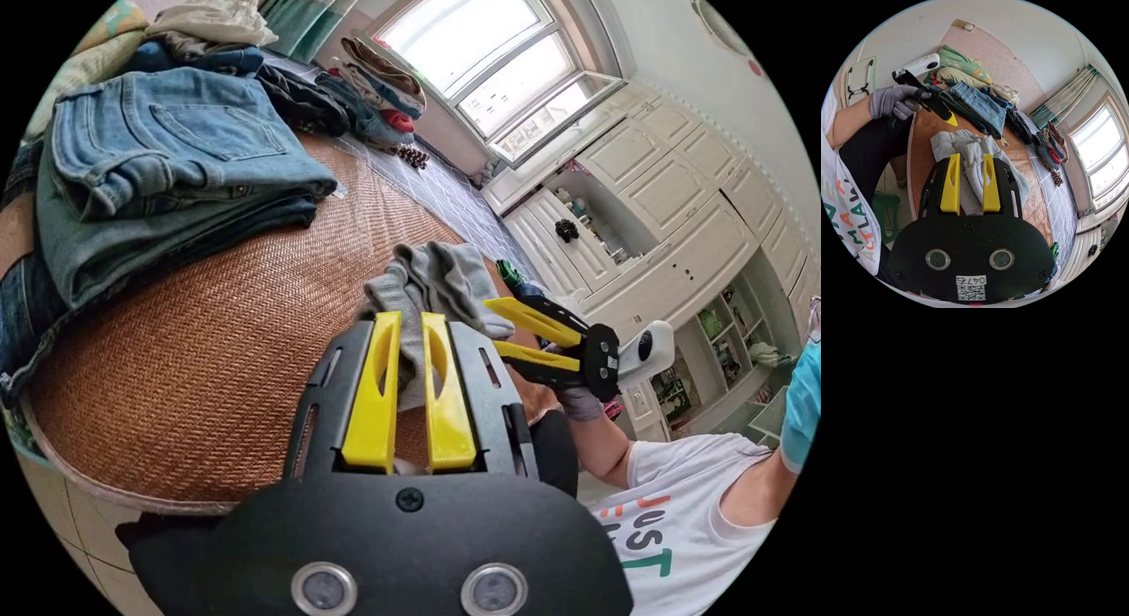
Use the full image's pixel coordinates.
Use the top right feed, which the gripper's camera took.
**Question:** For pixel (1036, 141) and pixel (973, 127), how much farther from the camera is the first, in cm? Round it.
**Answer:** 54 centimetres

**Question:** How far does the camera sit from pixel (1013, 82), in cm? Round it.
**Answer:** 118 centimetres

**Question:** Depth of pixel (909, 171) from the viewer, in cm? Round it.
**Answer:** 26 centimetres

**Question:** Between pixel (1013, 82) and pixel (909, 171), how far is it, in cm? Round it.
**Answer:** 185 centimetres

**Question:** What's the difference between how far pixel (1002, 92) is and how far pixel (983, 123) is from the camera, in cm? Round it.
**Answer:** 19 centimetres

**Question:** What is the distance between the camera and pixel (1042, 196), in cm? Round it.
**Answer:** 61 centimetres

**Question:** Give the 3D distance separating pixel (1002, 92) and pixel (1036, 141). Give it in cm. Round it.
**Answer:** 77 centimetres

